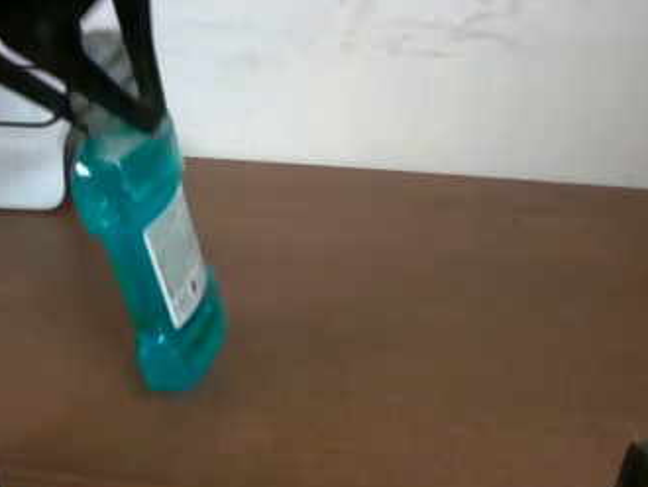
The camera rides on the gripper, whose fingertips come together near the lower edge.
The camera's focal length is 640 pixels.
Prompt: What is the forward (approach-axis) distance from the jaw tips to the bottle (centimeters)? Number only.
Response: 18.7

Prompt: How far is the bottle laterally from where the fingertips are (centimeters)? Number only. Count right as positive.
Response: -7.6

